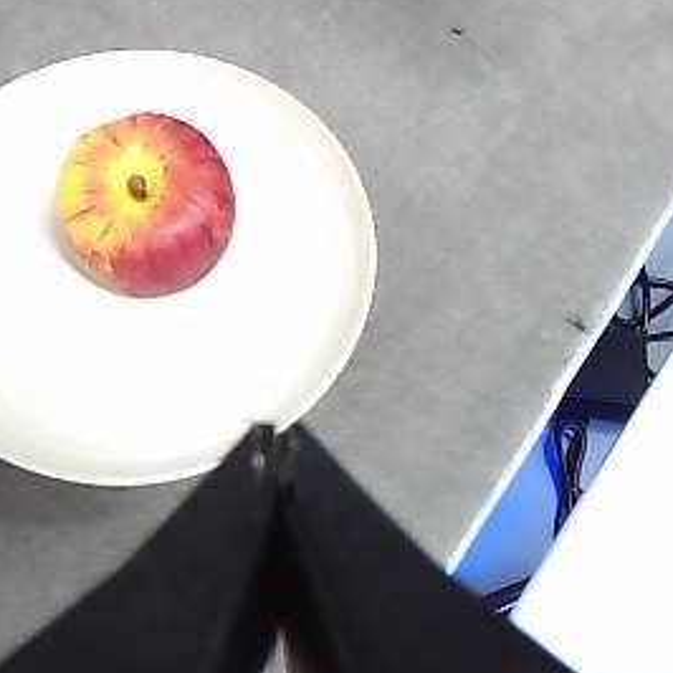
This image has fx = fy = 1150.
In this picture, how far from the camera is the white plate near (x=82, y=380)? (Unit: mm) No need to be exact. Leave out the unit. 463
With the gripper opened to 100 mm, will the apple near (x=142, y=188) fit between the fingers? yes
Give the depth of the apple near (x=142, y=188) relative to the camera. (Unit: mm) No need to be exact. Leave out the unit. 462
